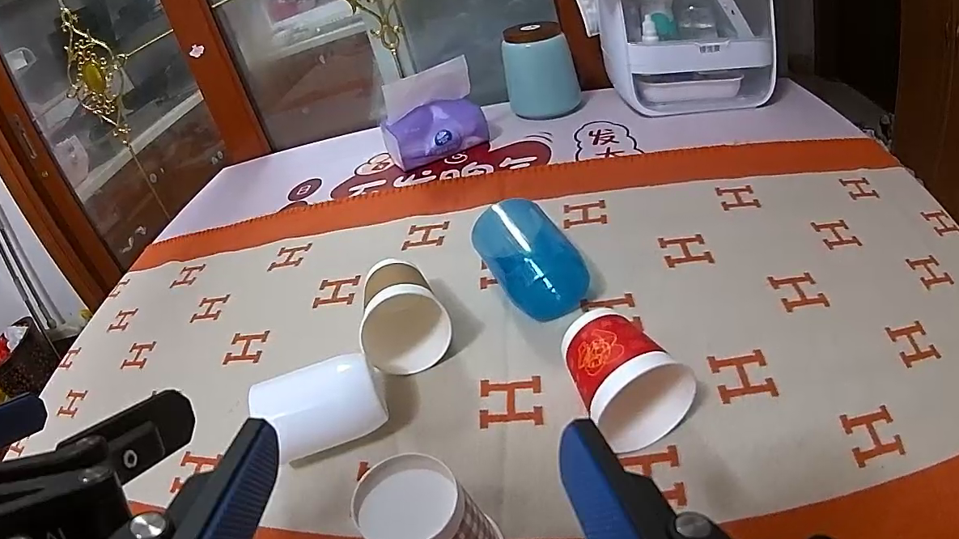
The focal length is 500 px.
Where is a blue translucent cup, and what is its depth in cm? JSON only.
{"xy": [531, 256], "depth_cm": 38.4}
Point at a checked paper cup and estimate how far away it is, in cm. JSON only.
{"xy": [430, 536], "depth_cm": 20.3}
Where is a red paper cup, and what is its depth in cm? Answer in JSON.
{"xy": [628, 378], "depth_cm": 25.2}
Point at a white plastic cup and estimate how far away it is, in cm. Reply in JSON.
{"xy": [320, 402], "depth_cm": 33.1}
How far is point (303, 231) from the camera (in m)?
0.63
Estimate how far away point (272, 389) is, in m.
0.34
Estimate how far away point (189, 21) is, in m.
0.76
